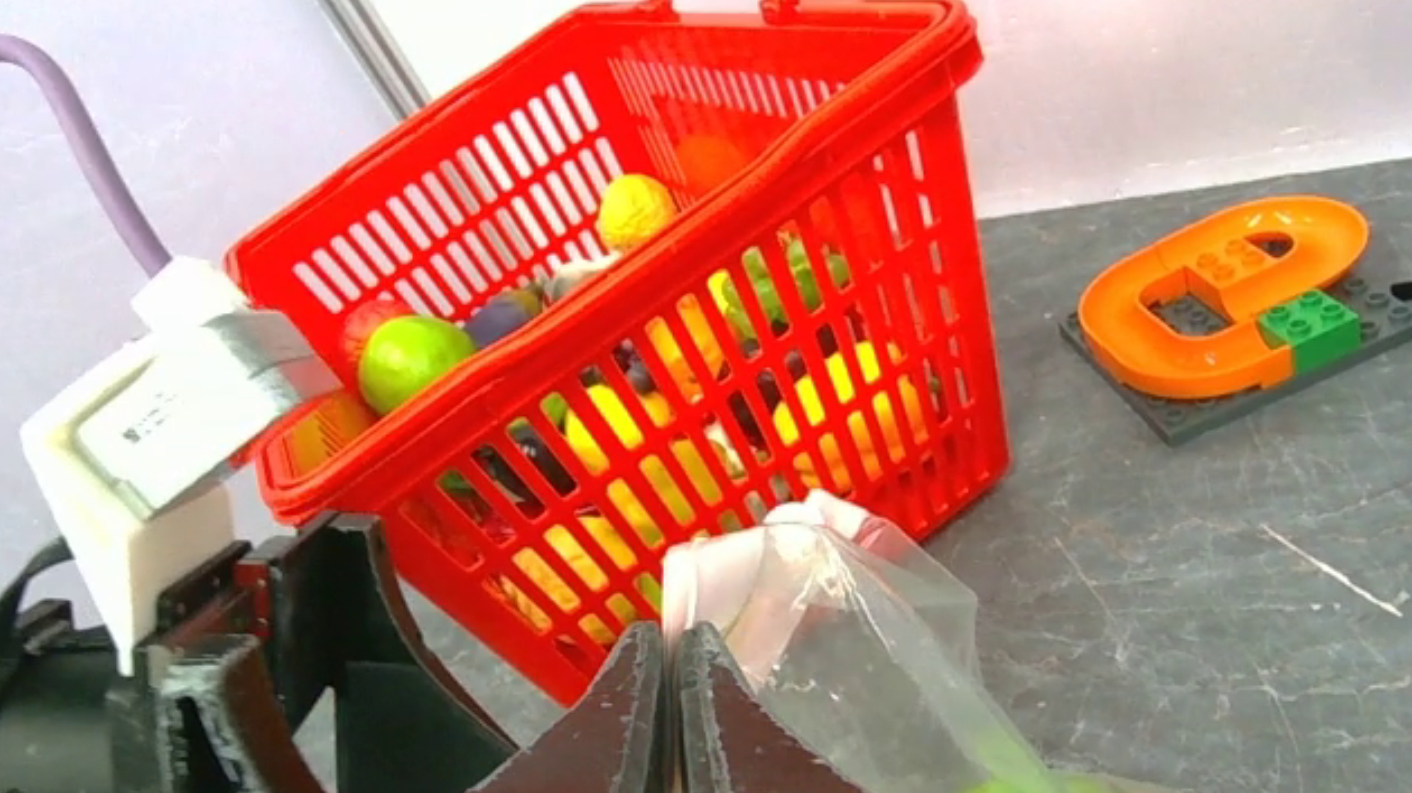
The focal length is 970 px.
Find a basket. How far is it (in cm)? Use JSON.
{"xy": [662, 86], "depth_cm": 62.9}
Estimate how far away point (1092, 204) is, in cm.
66.2
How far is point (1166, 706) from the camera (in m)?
0.39
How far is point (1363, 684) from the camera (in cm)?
36.3
